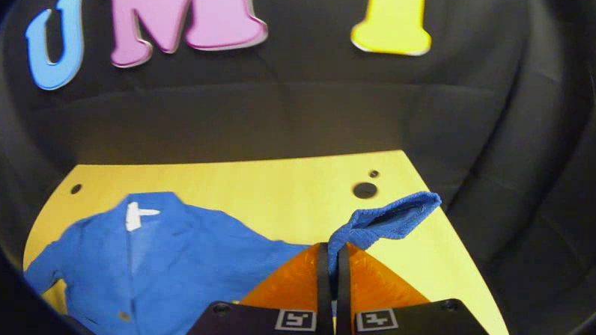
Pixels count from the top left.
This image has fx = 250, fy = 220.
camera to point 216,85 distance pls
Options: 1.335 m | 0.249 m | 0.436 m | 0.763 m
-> 0.436 m
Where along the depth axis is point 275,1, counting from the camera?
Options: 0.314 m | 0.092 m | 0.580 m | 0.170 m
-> 0.314 m
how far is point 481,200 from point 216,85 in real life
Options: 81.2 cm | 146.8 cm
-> 81.2 cm
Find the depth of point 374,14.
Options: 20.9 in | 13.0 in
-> 13.0 in
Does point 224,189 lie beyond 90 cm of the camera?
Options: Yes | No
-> No
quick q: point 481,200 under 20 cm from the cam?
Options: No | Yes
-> No
